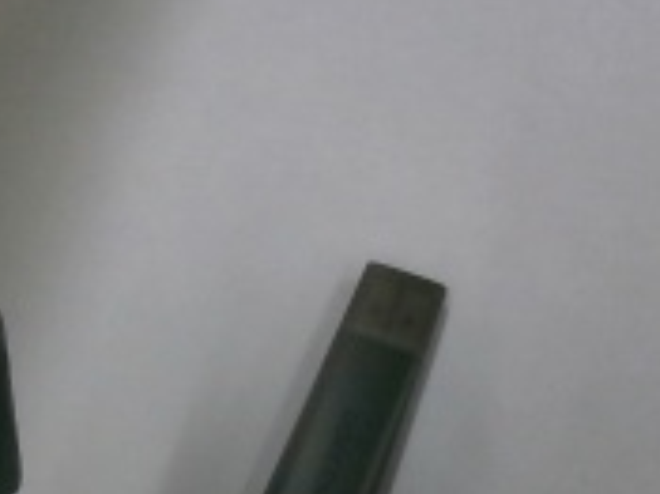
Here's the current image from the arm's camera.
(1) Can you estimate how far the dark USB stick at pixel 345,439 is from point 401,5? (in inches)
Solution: Best guess: 4.2 in.
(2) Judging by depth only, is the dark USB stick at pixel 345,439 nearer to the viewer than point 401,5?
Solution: yes
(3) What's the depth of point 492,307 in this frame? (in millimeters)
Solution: 159 mm.
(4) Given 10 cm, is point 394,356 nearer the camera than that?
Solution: no
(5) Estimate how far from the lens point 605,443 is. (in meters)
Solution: Roughly 0.147 m.
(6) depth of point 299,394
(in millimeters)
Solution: It's about 150 mm away.
